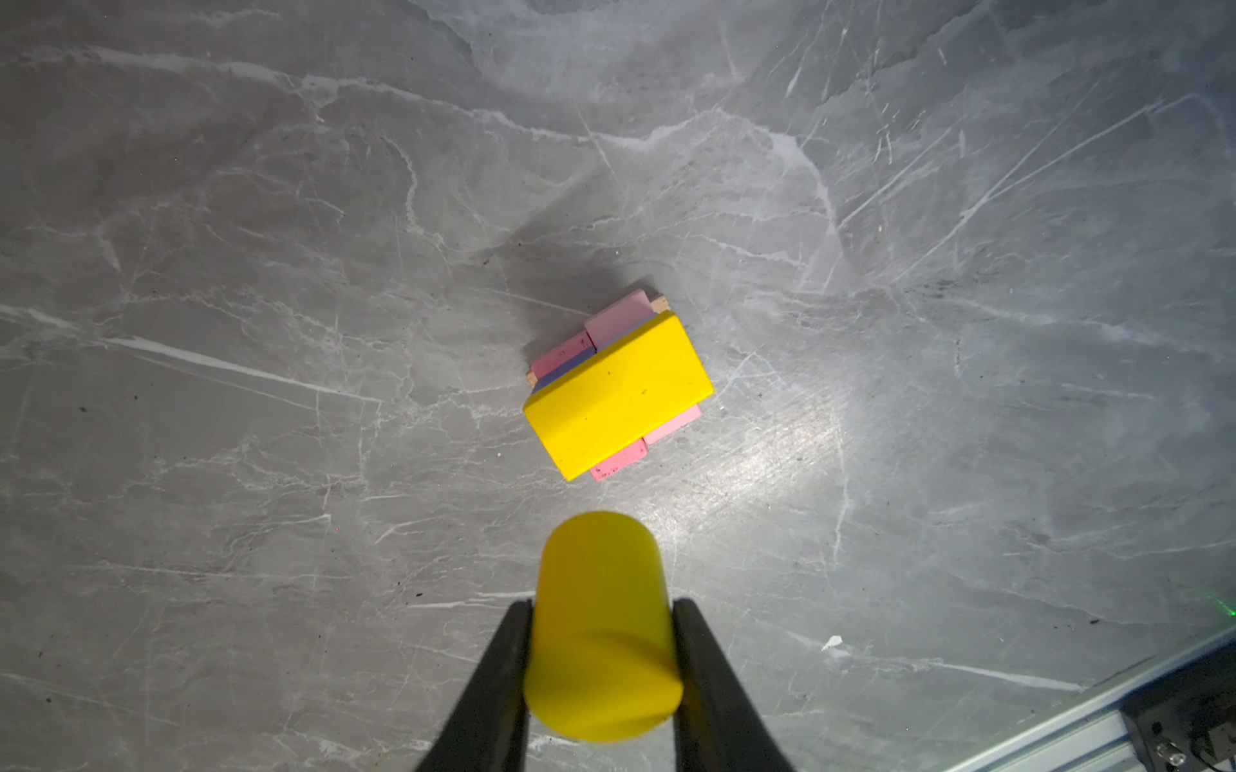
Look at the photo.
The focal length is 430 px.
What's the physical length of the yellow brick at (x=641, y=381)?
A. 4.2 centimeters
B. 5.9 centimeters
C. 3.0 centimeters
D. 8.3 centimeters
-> B.
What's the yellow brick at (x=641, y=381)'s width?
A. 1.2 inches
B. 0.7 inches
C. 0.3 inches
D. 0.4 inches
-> A.
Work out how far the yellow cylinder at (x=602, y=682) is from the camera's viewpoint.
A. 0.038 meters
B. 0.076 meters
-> B.
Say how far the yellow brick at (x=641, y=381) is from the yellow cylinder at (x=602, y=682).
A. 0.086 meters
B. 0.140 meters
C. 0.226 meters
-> A.
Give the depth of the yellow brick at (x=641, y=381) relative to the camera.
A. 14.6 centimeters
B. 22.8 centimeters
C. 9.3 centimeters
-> A.
